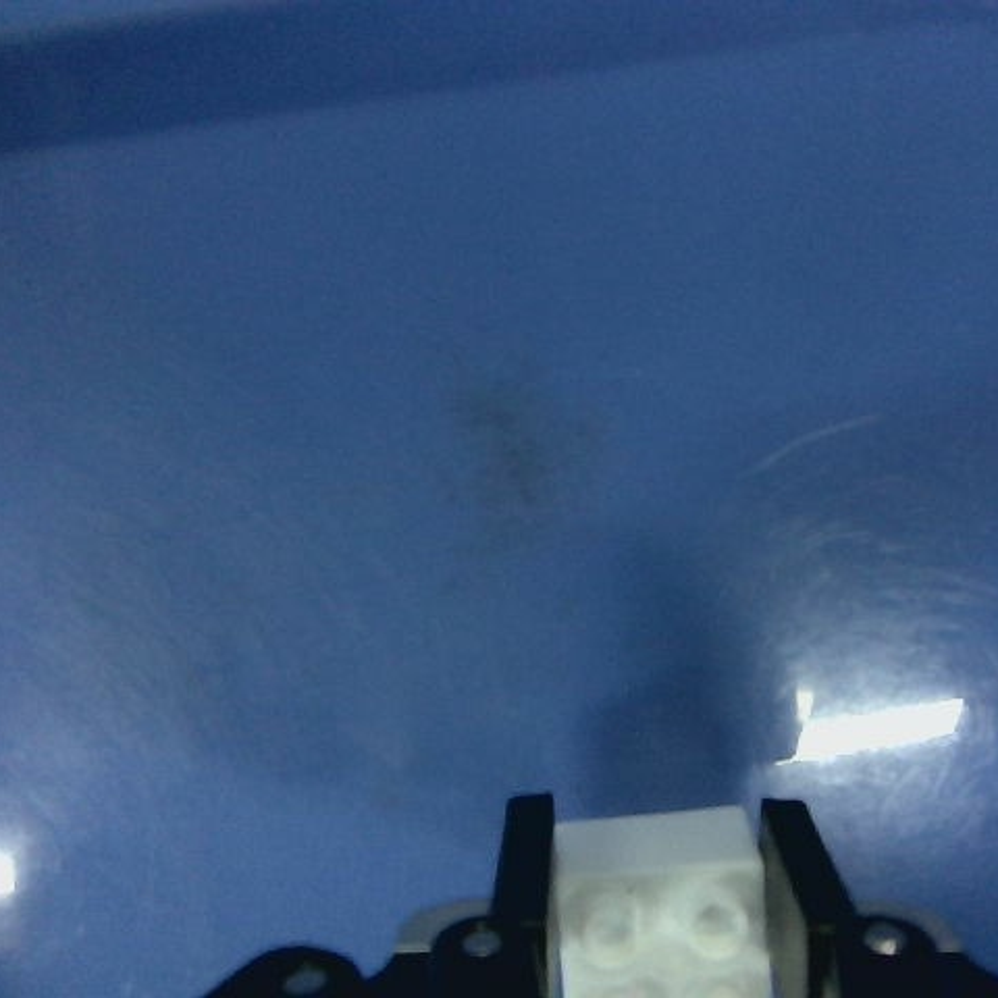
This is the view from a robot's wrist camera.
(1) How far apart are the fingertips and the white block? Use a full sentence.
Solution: Distance from the claw tips to the white block is estimated at 1.6cm.
